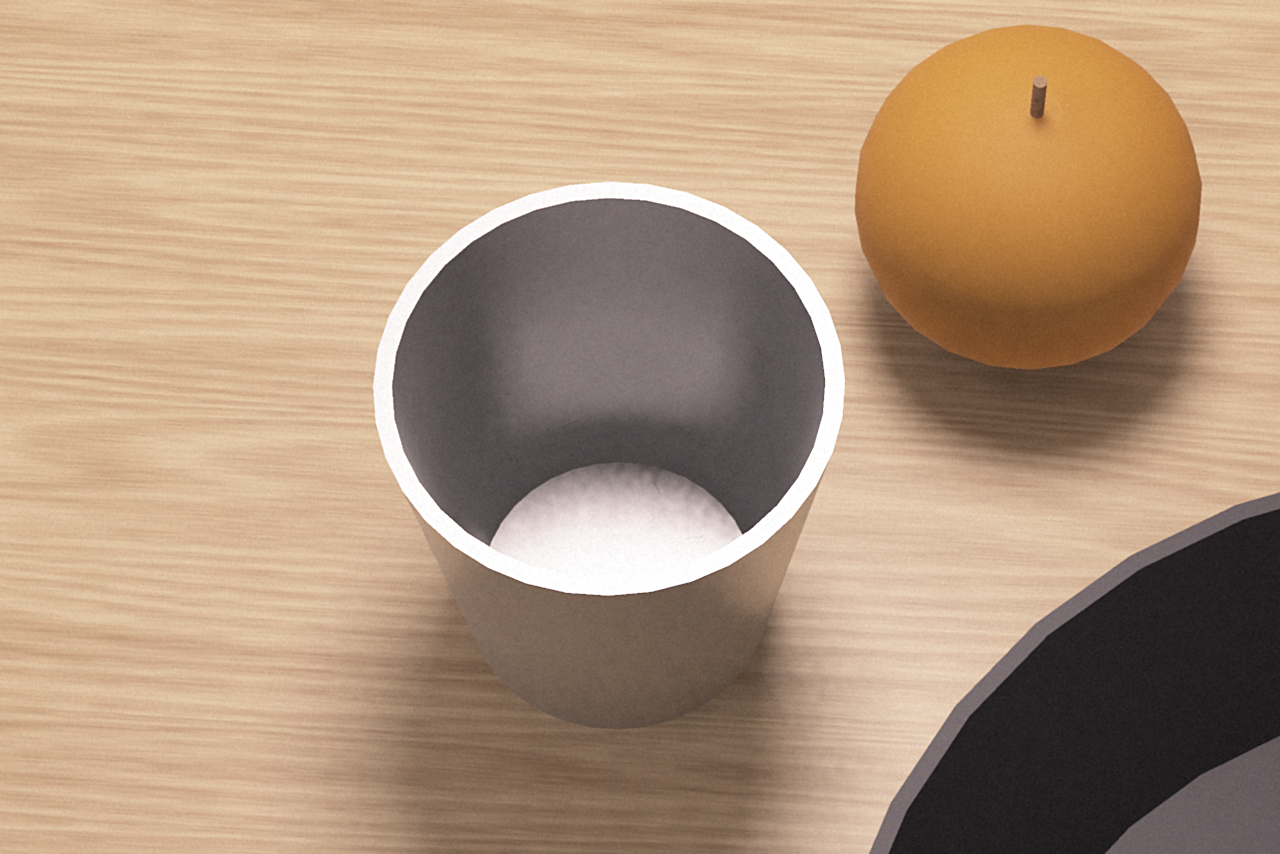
Q: Give me the depth of the cup at [611, 440]. (Unit: centimetres)
A: 84
Q: Using depth, how far is the cup at [611, 440] from pixel [982, 722], in centimetres?
A: 10
Q: Could you estimate how far pixel [427, 11] is from the camera, in centimetres?
A: 90
Q: Estimate depth: pixel [1251, 560]. (Unit: centimetres)
A: 80
Q: Depth reading at pixel [982, 722], in centimetres?
A: 78
